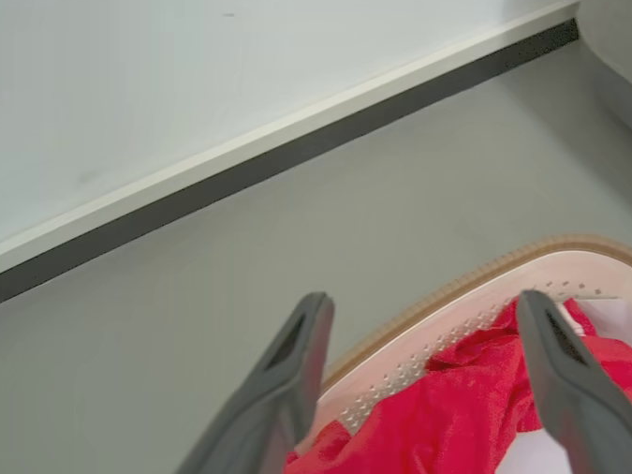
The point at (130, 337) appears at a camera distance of 0.519 meters.
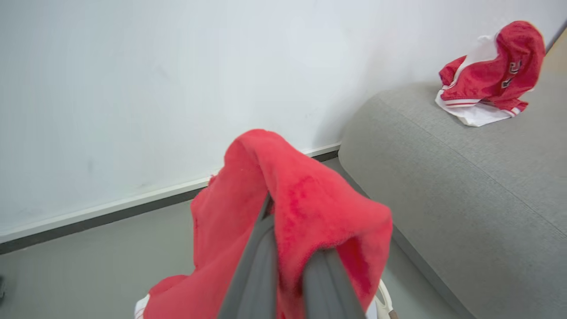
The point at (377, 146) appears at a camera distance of 0.521 meters.
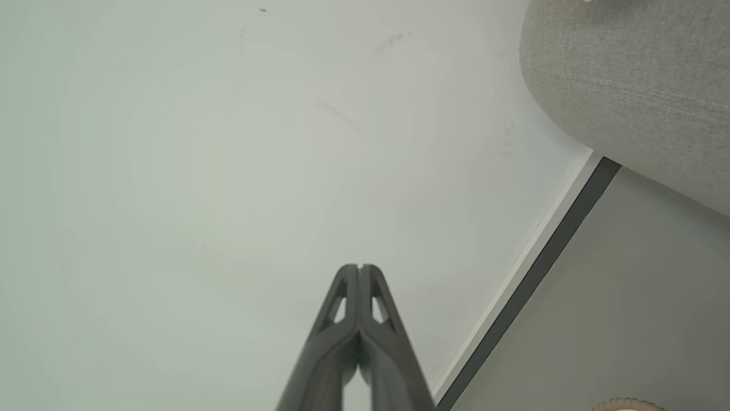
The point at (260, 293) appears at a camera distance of 0.632 meters.
